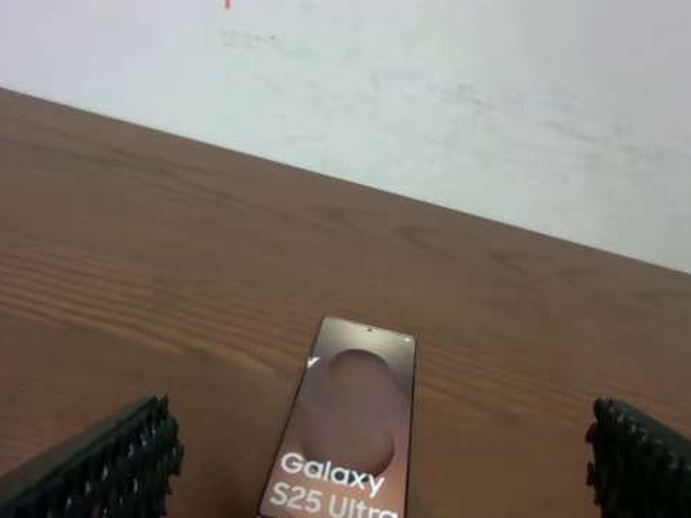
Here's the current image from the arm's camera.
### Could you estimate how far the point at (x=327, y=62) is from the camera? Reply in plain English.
The camera is separated from the point at (x=327, y=62) by 0.544 m.

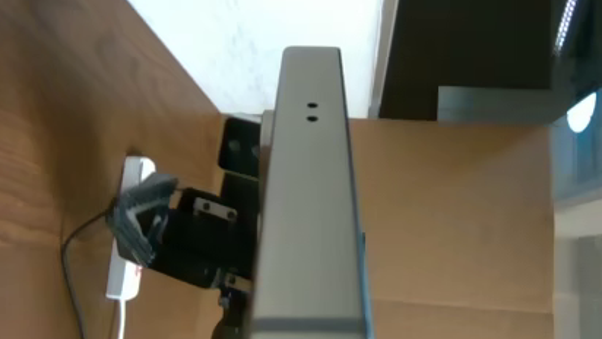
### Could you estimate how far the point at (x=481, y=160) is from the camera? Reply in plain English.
The camera is separated from the point at (x=481, y=160) by 1.071 m.

